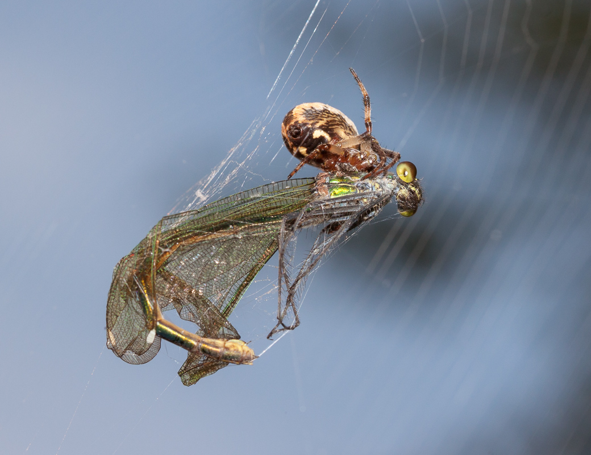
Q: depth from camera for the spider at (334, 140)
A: 6cm
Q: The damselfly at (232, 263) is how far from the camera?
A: 5cm
